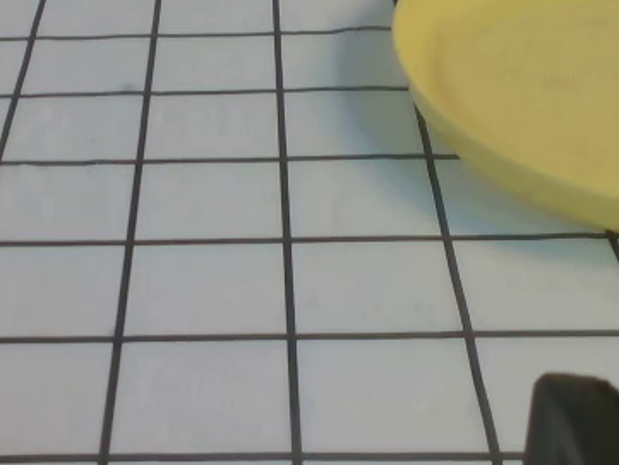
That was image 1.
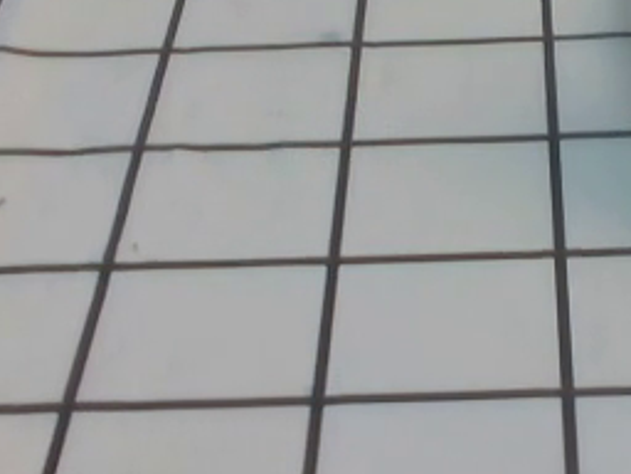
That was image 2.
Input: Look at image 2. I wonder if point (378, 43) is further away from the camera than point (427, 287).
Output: Yes
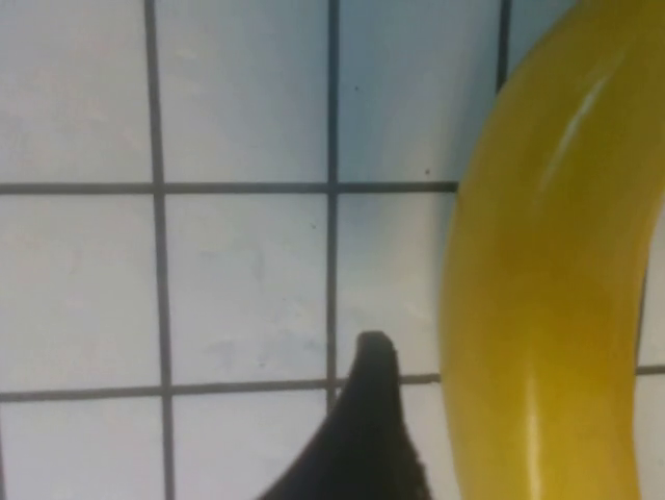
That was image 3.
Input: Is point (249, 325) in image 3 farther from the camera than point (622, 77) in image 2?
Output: No
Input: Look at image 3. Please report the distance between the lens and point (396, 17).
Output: 15.5 cm
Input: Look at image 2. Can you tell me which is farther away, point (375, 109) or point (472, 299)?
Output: Point (375, 109)
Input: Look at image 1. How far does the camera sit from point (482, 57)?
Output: 37.7 cm
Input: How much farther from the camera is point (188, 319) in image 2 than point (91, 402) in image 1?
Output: 4.0 cm
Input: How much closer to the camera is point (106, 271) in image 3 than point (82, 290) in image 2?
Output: 15.7 cm
